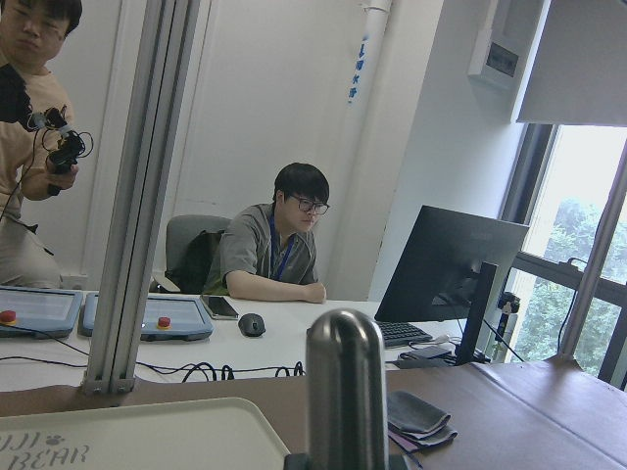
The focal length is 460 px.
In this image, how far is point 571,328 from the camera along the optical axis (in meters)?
1.245

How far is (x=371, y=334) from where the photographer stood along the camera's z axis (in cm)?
12.4

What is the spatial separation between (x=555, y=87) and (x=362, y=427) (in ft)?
9.643

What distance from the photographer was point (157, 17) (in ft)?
1.869

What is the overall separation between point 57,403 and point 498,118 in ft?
8.882

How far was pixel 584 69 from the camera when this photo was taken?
244.2cm

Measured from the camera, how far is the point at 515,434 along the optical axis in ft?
2.661

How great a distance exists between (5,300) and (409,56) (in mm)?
2147

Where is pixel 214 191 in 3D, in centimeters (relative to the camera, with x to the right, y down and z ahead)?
(-58.9, -27.3, 268.8)

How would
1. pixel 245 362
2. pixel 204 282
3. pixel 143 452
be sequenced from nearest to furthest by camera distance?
pixel 143 452 < pixel 245 362 < pixel 204 282

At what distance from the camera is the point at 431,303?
123.8 cm

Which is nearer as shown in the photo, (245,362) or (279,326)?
(245,362)

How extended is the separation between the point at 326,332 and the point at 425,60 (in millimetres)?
2467

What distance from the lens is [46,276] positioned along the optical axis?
1326 millimetres

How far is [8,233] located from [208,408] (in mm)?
1071

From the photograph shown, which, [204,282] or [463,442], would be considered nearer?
[463,442]

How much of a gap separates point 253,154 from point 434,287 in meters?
1.790

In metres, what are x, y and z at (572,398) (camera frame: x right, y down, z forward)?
(0.587, 0.365, 1.031)

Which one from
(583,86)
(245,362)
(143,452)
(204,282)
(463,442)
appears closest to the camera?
(143,452)

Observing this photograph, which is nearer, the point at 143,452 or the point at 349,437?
the point at 349,437

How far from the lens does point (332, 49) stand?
2.817 meters

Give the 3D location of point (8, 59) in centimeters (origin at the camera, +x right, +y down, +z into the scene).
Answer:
(-95.6, -55.8, 141.5)

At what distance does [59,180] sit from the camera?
134.9 centimetres
